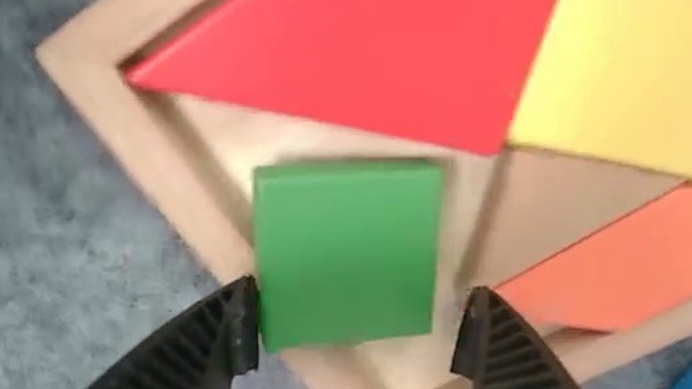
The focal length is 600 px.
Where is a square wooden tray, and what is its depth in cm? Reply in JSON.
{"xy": [519, 205], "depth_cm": 12.2}
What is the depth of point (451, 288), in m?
0.133
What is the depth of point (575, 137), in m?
0.111
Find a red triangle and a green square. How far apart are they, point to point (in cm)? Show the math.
Red triangle: at (398, 25), depth: about 10.3 cm
Green square: at (345, 228), depth: about 11.6 cm
Difference in the image plane: about 3.6 cm
Depth difference = 11.6 - 10.3 = 1.3 cm
Straight-line distance = sqrt(difference in the image plane^2 + depth difference^2) = sqrt(3.6^2 + 1.3^2) = 3.8 cm
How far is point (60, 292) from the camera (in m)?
0.136
